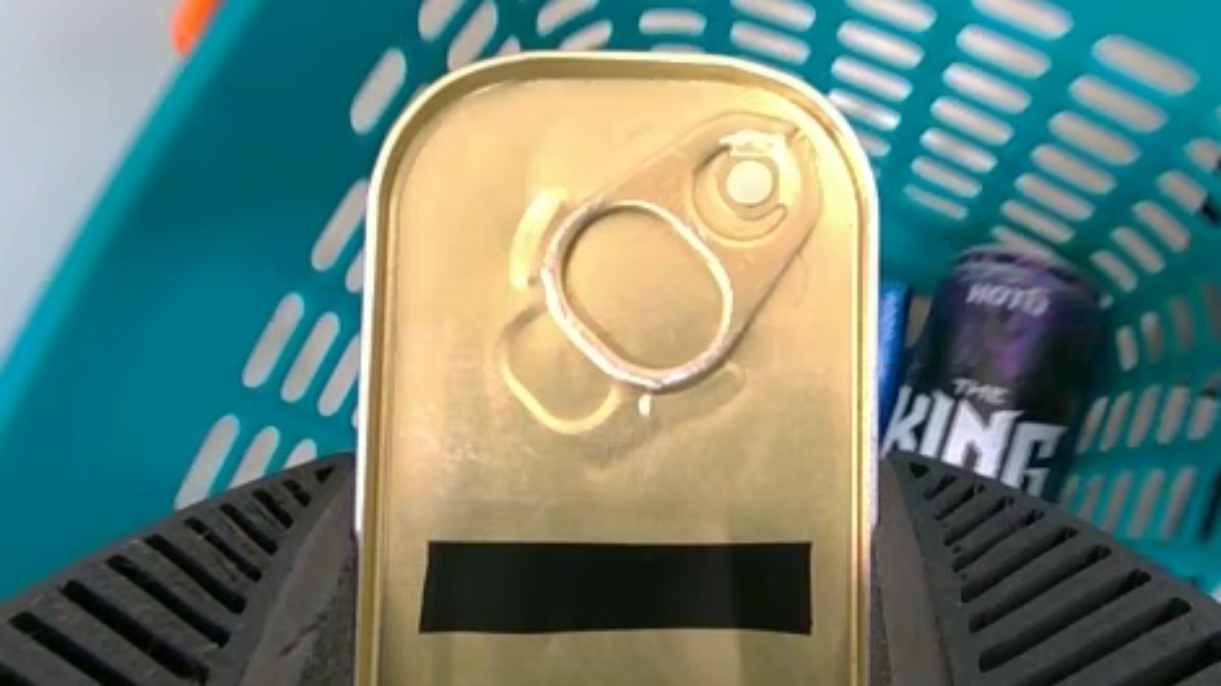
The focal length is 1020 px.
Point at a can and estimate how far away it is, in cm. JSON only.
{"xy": [1011, 333], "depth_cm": 32.6}
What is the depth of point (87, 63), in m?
0.305
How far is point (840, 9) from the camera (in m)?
0.293
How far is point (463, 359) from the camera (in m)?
0.116
